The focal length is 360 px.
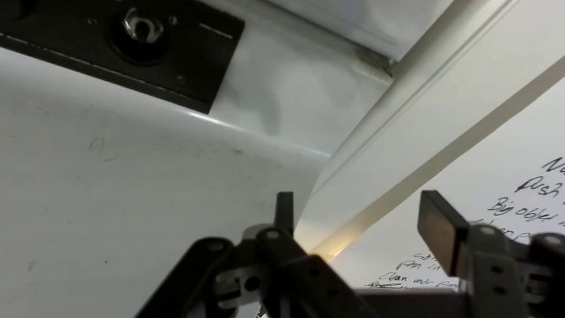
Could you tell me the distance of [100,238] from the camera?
158 millimetres

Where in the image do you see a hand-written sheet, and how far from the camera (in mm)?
(543, 130), 208 mm

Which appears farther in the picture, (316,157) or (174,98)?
(316,157)

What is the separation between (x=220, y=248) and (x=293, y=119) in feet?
0.306

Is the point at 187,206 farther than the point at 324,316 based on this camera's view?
Yes

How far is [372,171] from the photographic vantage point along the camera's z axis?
252 mm

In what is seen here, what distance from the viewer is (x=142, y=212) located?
168mm

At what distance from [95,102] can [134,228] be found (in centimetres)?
6.1

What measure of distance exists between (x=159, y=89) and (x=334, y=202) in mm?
164

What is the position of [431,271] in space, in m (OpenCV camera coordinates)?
(0.147, 0.111, 0.348)

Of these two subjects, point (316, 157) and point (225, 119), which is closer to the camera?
point (225, 119)

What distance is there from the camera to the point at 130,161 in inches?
6.75

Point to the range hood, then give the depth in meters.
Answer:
[103,203], 0.162 meters

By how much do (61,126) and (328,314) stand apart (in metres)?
0.146

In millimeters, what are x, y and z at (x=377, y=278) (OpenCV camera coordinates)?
(97, 121, 361)

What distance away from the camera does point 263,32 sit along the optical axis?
0.157 m

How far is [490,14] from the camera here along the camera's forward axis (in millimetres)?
162

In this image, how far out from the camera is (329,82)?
0.175 m

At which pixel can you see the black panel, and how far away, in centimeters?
(79,37), 15.1 centimeters

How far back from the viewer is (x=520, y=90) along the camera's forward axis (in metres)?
0.194
